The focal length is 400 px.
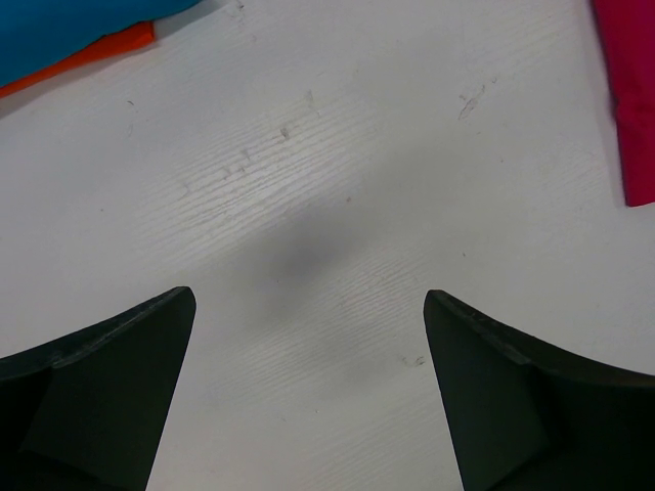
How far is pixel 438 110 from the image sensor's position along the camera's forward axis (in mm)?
274

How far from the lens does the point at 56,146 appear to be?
0.853 feet

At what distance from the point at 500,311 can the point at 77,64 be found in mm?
333

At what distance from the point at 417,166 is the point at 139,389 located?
22.7 centimetres

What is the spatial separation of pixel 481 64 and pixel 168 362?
27.0 cm

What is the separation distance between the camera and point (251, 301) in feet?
0.924

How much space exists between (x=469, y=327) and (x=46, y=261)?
11.00 inches

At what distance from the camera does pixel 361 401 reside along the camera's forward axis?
29.6 centimetres

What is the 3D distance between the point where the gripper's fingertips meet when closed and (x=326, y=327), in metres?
0.143

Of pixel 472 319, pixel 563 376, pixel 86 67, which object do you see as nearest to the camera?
pixel 563 376

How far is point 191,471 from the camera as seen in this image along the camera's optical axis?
11.56 inches

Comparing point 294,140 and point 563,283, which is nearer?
point 294,140

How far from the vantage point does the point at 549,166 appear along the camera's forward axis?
28.5 centimetres

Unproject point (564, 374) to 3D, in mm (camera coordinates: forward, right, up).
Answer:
(70, 42, -22)

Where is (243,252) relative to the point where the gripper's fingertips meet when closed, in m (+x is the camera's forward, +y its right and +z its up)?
(0.128, -0.050, 0.017)

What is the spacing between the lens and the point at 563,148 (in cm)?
28.4

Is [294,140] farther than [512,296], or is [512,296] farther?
[512,296]

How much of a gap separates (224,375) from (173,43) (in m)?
0.228

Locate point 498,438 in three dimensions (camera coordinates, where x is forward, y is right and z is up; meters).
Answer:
(0.089, 0.039, -0.042)

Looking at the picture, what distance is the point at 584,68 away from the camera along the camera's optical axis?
27.8cm

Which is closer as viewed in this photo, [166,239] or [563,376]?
[563,376]

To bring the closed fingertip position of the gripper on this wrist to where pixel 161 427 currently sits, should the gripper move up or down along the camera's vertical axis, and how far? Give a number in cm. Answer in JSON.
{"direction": "down", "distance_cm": 3.8}

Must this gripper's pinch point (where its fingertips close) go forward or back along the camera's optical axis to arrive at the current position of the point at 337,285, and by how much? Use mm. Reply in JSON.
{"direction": "forward", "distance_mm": 135}

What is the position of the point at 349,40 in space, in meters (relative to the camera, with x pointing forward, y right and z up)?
(0.265, 0.017, 0.141)

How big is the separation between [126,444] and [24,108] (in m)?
0.254

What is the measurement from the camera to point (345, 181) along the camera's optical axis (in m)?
0.276

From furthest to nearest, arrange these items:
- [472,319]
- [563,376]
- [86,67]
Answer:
1. [86,67]
2. [472,319]
3. [563,376]
